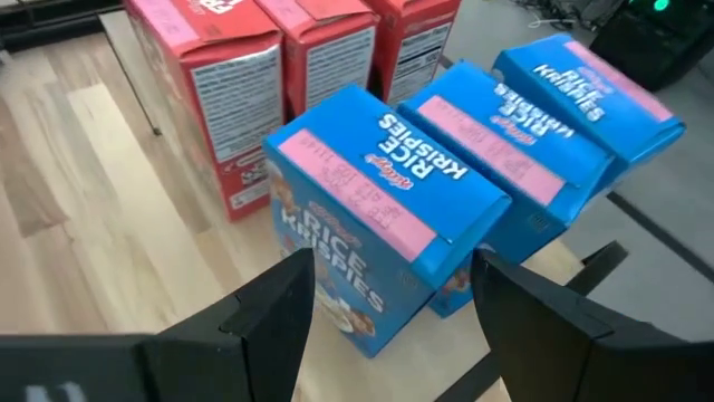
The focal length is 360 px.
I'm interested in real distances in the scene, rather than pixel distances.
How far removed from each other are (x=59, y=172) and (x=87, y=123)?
75 mm

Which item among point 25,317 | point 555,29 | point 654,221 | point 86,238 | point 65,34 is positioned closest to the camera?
point 25,317

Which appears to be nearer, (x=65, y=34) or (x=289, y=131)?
(x=289, y=131)

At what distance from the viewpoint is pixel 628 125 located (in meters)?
0.137

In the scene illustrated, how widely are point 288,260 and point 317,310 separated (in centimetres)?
11.5

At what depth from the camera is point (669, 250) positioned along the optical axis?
140.1 cm

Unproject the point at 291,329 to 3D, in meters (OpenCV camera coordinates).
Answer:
(-0.016, 0.029, 0.082)

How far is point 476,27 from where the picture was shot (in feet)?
6.980

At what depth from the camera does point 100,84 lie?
0.469 metres

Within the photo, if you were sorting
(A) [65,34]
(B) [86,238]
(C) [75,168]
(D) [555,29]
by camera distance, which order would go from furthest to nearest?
1. (D) [555,29]
2. (A) [65,34]
3. (C) [75,168]
4. (B) [86,238]

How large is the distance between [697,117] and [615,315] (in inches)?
101.63

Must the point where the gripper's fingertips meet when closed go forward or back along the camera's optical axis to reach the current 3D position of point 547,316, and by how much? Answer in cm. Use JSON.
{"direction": "back", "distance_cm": 4.1}

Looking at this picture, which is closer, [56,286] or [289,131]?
[289,131]

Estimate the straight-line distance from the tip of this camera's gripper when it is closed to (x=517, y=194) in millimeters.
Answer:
47

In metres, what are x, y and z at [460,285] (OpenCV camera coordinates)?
(0.049, 0.041, 0.180)

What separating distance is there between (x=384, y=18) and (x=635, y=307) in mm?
1505

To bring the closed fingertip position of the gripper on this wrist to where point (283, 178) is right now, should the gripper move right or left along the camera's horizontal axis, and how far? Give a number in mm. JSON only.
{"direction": "left", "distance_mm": 37}

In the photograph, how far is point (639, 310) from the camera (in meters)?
1.246

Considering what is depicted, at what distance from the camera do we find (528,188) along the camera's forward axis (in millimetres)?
117

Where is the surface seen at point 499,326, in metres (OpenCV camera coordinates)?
(0.033, 0.030, 0.086)

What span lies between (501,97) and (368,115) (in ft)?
0.180

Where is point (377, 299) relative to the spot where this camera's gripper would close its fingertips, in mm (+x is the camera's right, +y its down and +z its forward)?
(-5, 16, 20)

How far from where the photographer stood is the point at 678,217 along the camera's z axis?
1.503m

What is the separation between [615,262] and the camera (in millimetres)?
219

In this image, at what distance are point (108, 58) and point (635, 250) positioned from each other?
1711 mm

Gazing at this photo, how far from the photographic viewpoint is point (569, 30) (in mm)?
2223

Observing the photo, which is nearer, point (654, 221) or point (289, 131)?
point (289, 131)
